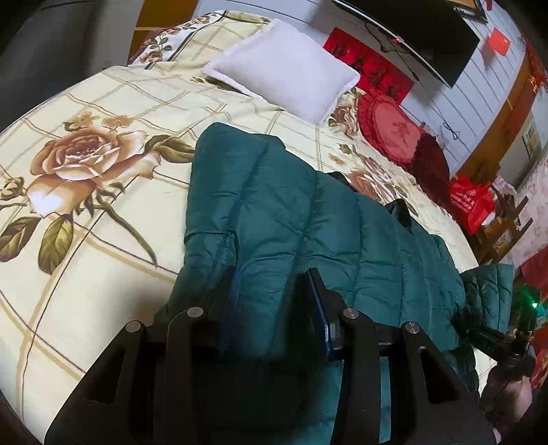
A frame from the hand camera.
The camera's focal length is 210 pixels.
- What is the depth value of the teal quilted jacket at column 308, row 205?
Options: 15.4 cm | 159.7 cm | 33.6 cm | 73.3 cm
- 15.4 cm
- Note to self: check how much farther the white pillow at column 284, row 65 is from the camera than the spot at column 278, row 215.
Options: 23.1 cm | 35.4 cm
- 35.4 cm
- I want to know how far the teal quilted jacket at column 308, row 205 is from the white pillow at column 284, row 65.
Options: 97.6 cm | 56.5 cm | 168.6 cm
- 56.5 cm
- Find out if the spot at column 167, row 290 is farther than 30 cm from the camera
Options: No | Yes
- No
